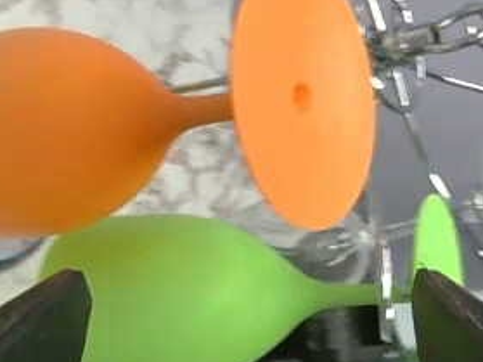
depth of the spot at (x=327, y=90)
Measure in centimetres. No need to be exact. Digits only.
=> 20
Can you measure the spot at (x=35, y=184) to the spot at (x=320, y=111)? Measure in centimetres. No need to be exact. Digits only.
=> 10
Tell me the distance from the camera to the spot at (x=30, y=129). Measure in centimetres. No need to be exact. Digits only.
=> 23
